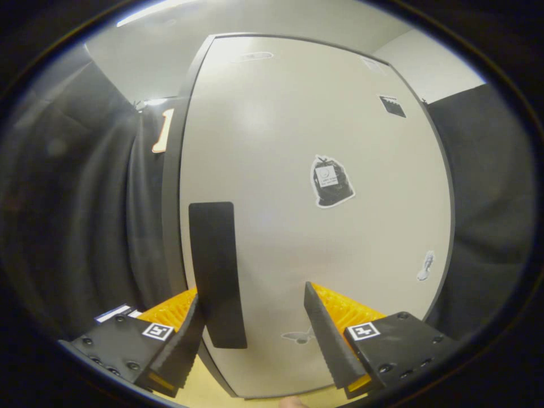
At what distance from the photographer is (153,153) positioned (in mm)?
681

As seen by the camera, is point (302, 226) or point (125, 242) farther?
point (125, 242)

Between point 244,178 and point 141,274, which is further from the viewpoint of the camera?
point 141,274

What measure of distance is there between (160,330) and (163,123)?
961mm

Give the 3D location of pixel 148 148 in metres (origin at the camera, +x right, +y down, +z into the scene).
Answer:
(-0.556, -0.296, 0.675)

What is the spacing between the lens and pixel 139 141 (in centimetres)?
66.7

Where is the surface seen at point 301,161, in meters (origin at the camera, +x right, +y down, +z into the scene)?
(0.028, -0.046, 0.171)

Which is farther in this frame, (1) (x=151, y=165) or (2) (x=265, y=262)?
(1) (x=151, y=165)

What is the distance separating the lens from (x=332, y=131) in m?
0.18

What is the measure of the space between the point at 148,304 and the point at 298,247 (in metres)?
0.84

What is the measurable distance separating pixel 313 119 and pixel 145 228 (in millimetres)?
754

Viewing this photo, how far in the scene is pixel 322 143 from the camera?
0.579 feet

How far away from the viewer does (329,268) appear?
0.523 ft

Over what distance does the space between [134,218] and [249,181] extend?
0.72 meters

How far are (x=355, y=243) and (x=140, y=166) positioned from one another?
849mm

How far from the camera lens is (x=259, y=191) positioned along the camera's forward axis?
16.2 centimetres

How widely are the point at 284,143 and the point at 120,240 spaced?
31.72 inches

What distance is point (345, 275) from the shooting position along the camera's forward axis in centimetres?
16.0

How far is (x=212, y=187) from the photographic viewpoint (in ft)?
0.52

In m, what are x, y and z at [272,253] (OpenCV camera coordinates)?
(0.001, 0.049, 0.156)

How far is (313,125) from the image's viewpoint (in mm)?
179
